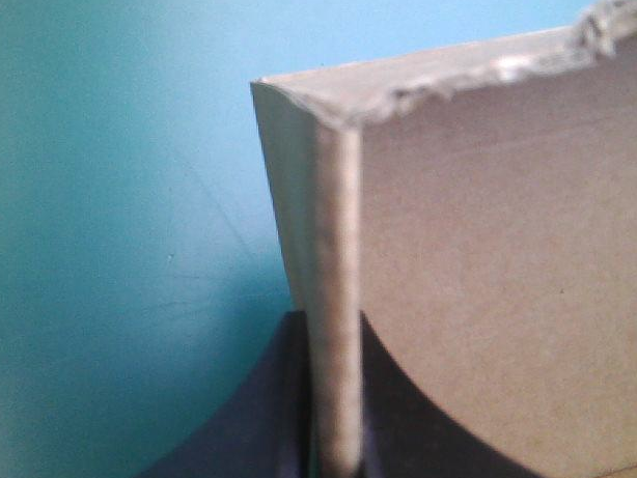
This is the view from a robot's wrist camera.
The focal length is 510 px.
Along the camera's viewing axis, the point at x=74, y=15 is 30 centimetres out.
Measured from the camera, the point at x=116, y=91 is 29 centimetres away.
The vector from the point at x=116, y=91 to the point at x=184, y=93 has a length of 4 centimetres.
